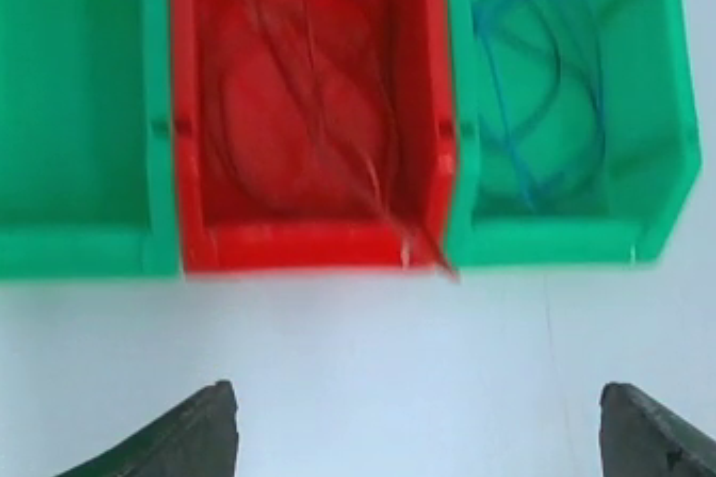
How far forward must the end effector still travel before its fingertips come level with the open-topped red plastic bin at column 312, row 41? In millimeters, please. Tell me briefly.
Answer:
Close to 305 millimeters.
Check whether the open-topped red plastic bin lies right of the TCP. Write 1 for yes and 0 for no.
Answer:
0
